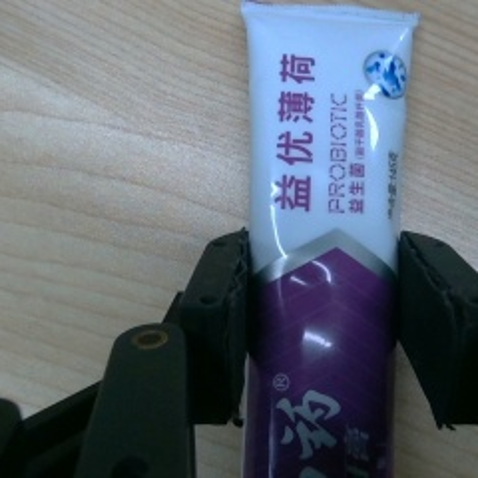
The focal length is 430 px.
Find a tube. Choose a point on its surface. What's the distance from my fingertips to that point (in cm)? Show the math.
Where the fingertips would meet: at (322, 263), depth ≈ 11.2 cm
Tube: at (327, 52), depth ≈ 10.5 cm
Forward = object depth - fingertip depth = 10.5 - 11.2 = -0.7 cm
Right of the fingertips ≈ 0.1 cm
Down from the fingertips ≈ -5.2 cm
Distance = √(forward² + right² + down²) = √((-0.7)² + 0.1² + (-5.2)²) = 5.2 cm
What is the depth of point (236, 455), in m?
0.11
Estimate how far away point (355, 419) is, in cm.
9.0
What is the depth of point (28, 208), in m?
0.12
